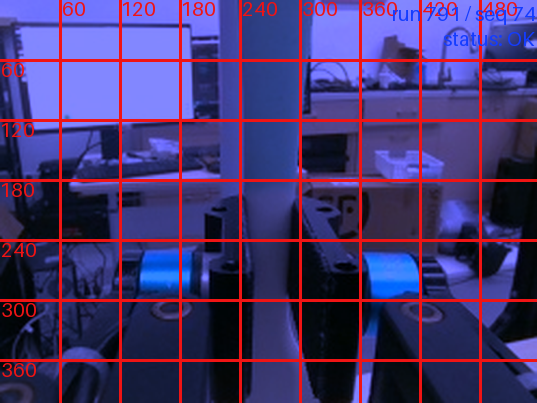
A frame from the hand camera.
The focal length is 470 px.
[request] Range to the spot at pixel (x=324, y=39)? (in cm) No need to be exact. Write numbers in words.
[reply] three hundred twenty-two centimetres
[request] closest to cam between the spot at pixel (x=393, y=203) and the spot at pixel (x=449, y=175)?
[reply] the spot at pixel (x=393, y=203)
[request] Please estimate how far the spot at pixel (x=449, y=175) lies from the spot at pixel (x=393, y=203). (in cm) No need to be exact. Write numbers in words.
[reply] one hundred forty-five centimetres
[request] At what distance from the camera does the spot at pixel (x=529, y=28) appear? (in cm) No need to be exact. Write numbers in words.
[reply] three hundred forty centimetres
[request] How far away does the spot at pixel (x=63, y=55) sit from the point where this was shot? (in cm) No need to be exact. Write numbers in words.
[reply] one hundred fifty-three centimetres
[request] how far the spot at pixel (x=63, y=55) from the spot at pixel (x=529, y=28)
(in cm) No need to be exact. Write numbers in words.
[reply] three hundred sixteen centimetres
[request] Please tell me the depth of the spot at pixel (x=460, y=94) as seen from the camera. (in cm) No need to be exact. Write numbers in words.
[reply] three hundred seven centimetres
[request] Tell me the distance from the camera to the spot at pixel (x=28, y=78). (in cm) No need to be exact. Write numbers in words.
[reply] one hundred forty-nine centimetres
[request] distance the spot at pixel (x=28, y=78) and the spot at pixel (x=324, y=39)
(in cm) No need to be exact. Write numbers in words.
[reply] two hundred eighteen centimetres
